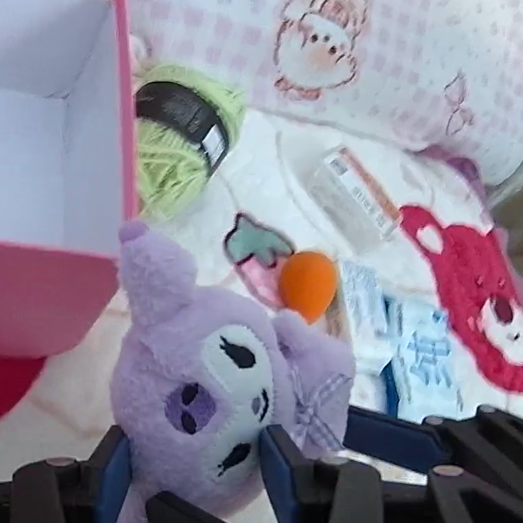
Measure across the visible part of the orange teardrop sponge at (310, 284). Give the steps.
Actual size ≈ 4.2 cm
Edge pixels: (283, 264), (332, 300)
Size in the image = sqrt((332 - 283)^2 + (300 - 264)^2) = 61 px
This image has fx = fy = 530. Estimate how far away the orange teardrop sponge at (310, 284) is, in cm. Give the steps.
Distance = focal length * actual size / size in the image = 530 * 4.2 / 61 = 36.5 cm
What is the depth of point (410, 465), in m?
0.180
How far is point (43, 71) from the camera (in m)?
0.326
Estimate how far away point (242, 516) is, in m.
0.275
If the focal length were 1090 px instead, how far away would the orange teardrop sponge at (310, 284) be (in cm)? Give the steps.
Distance = focal length * actual size / size in the image = 1090 * 4.2 / 61 = 75.0 cm
